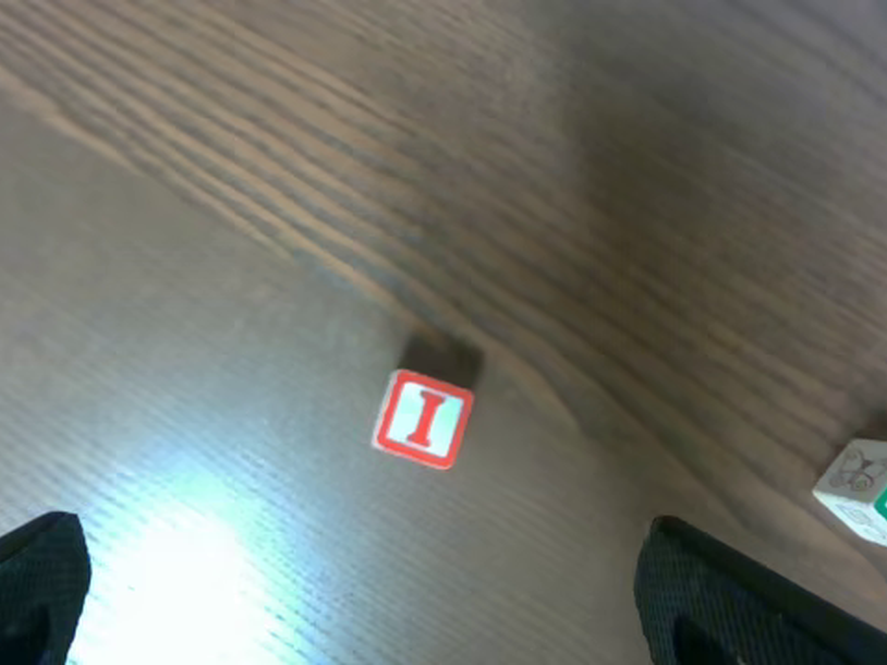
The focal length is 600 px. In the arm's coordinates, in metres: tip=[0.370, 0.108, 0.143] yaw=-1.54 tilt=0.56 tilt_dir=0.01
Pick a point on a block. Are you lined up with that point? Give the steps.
Block: pixel (880, 486)
Where the gripper would land: (350, 453)
Offset right in the image: about 0.195 m
Offset up in the image: about -0.008 m
Image right, in the arm's axes = (cos(yaw), sin(yaw)) = (cos(-1.54), sin(-1.54)) = (0.031, -1.000)
Image up, in the arm's axes = (-sin(yaw), cos(yaw)) = (1.000, 0.031)
Move = offset right * image right + offset up * image up = 0.195 * (0.031, -1.000) + (-0.008) * (1.000, 0.031) = (-0.002, -0.195) m
Goal = tip + move = (0.370, 0.108) + (-0.002, -0.195) = (0.368, -0.087) m
Length of the move = sqrt((-0.002)^2 + (-0.195)^2) = 0.195 m
Lined up (within 0.02 m)? 0.195 >= 0.02, so no
